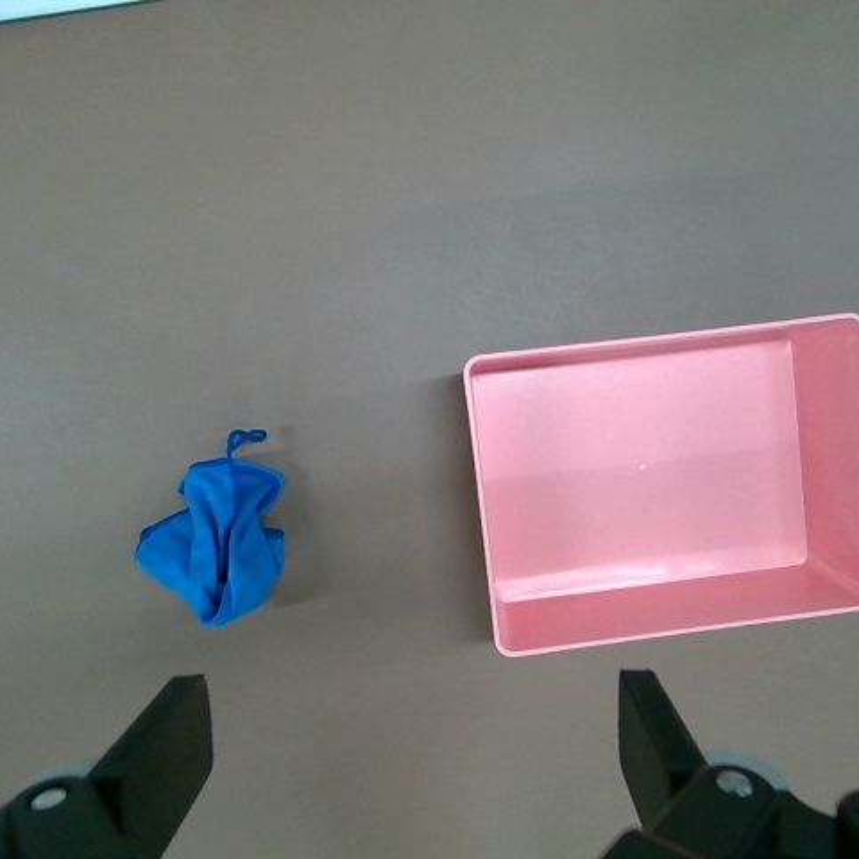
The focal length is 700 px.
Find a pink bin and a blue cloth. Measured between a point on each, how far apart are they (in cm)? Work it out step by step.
Pink bin: pixel (677, 482), depth ≈ 64.1 cm
Blue cloth: pixel (212, 553), depth ≈ 57.0 cm
Gap across the image ≈ 40.9 cm
Depth gap = 64.1 - 57.0 = 7.1 cm
Distance = sqrt(gap across the image^2 + depth gap^2) = sqrt(40.9^2 + 7.1^2) = 41.5 cm
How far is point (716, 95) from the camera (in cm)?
61.6
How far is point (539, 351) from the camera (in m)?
0.533
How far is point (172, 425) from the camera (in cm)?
62.6
